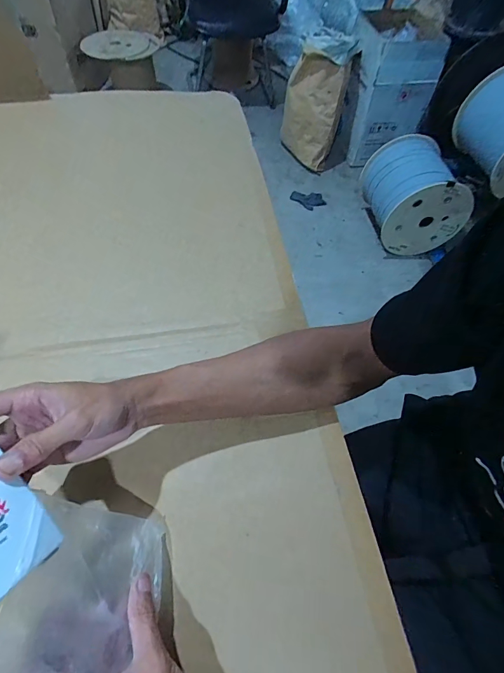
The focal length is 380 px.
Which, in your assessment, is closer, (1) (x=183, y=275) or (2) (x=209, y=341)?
(2) (x=209, y=341)

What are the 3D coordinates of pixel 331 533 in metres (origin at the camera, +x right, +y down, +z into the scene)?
(0.078, 0.193, 0.373)

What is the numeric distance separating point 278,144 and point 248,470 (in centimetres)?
193.6

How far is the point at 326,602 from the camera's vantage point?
34.8 centimetres

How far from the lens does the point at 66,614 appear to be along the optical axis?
25.8 centimetres

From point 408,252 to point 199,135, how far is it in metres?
1.17

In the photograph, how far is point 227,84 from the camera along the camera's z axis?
238.8 centimetres

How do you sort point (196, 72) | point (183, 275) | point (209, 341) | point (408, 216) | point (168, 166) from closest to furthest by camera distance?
point (209, 341) < point (183, 275) < point (168, 166) < point (408, 216) < point (196, 72)

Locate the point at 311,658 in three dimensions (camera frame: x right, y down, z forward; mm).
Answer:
(51, 275, 325)

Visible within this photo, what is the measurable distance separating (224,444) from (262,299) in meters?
0.21

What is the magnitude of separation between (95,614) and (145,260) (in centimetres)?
42.2

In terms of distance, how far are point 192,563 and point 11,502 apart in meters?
0.17

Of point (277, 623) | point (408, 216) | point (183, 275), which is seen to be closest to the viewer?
point (277, 623)

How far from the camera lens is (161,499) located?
380 mm

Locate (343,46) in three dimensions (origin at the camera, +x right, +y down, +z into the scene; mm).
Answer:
(396, -1254, 1647)

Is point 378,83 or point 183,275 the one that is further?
point 378,83

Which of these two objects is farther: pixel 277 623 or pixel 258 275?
pixel 258 275

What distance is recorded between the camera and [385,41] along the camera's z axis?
1703 millimetres

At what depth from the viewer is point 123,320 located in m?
0.50

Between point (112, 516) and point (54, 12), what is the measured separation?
2183 mm

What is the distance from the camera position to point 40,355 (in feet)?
1.53

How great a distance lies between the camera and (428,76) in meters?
1.66

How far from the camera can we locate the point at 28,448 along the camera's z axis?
28.1 cm
